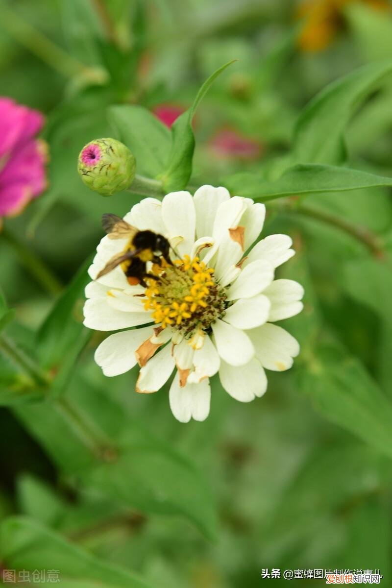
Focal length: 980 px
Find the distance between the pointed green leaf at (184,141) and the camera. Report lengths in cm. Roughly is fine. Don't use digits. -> Twenty-two centimetres
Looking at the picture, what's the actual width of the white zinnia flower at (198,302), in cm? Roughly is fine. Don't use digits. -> Five centimetres
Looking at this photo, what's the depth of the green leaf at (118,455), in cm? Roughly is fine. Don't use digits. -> Twenty-nine centimetres
